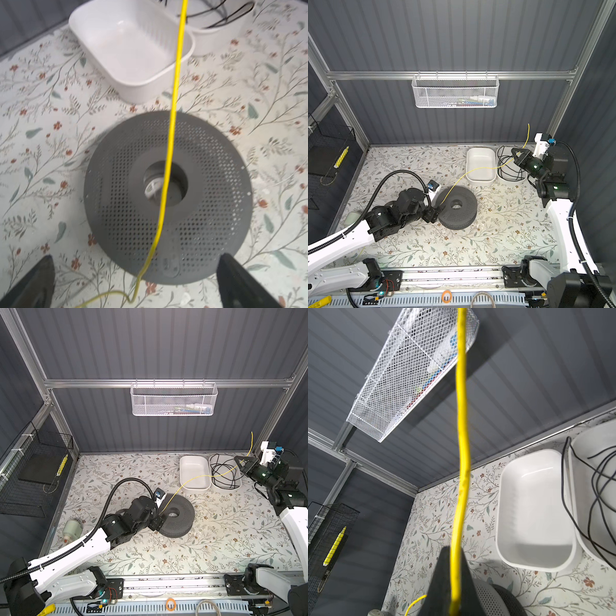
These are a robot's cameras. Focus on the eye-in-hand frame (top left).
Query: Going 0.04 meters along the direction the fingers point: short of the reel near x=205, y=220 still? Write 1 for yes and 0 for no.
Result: 1
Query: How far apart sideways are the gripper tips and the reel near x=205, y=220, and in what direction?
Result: right 0.079 meters
